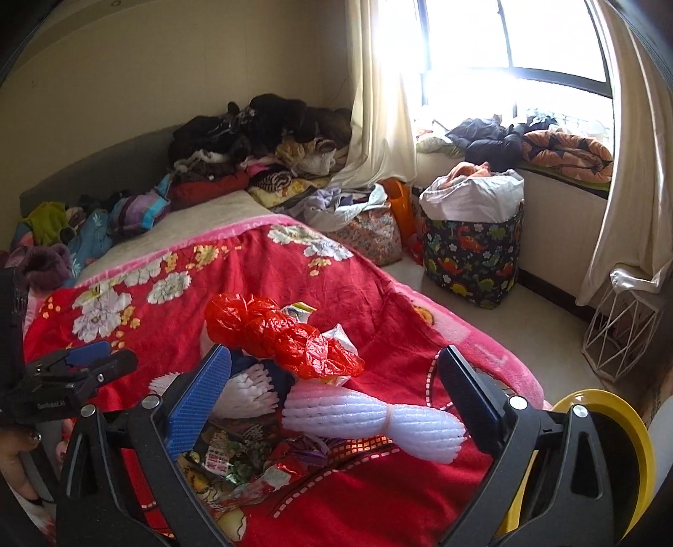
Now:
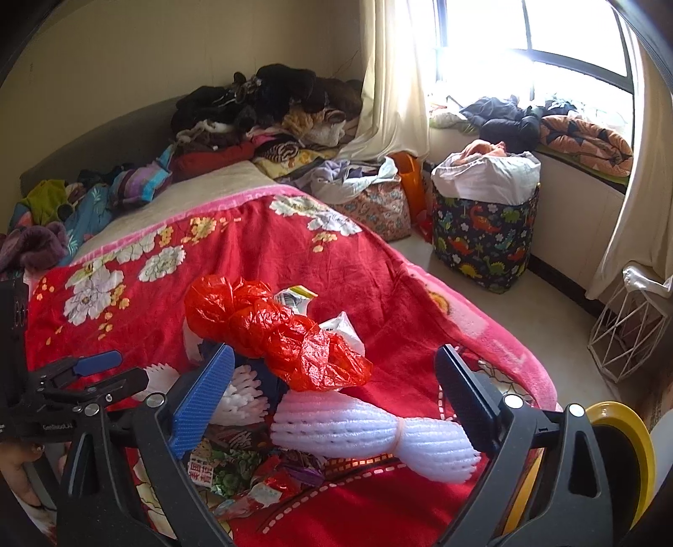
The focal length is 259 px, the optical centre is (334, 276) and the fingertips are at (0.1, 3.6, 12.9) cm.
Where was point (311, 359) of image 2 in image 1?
[314, 354]
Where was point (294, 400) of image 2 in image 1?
[300, 390]
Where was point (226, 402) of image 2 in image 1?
[244, 393]
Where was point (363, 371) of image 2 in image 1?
[356, 365]
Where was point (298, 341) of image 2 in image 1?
[302, 343]
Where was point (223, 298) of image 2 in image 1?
[238, 310]
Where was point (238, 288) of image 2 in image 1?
[251, 303]
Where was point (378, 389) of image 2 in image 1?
[371, 389]
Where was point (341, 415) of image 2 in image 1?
[339, 400]
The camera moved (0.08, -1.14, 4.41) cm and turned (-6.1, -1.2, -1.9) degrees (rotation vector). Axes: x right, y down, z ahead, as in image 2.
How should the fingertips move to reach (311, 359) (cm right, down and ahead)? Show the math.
In image 1: (314, 354)
Lens distortion: small
With the camera's turn undone = (314, 354) rotated by (6.1, 1.2, 1.9) degrees = (318, 324)
Parallax in y = 324 - 359 = -35 px
Pixels from centre = 324 - 276 = 48 px
Depth = (focal length * move down - pixels from centre * move ahead) / parallax = (259 * (-1.14) - 48 * 4.41) / (-35) = (-295.26 - 211.68) / (-35) = -506.94 / (-35) = 14.5 cm
Right of the camera ≈ -1.4 cm
Down from the camera ≈ 4.8 cm
Offset = (right, down, depth) - fingertips = (-1.4, 4.8, 14.5) - (0.1, 3.6, 12.9) = (-1.5, 1.2, 1.6) cm
Is that point where the fingertips would close? maybe
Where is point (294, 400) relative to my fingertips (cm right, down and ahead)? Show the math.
In image 1: (300, 390)
Lens distortion: small
With the camera's turn undone = (300, 390) rotated by (6.1, 1.2, 1.9) degrees = (304, 357)
Parallax in y = 357 - 400 = -43 px
Pixels from centre = 357 - 276 = 81 px
Depth = (focal length * move down - pixels from centre * move ahead) / parallax = (259 * (-1.14) - 81 * 4.41) / (-43) = (-295.26 - 357.21) / (-43) = -652.47 / (-43) = 15.2 cm
Right of the camera ≈ -2.6 cm
Down from the camera ≈ 8.1 cm
Offset = (right, down, depth) - fingertips = (-2.6, 8.1, 15.2) - (0.1, 3.6, 12.9) = (-2.7, 4.5, 2.3) cm
Is that point where the fingertips would close? no
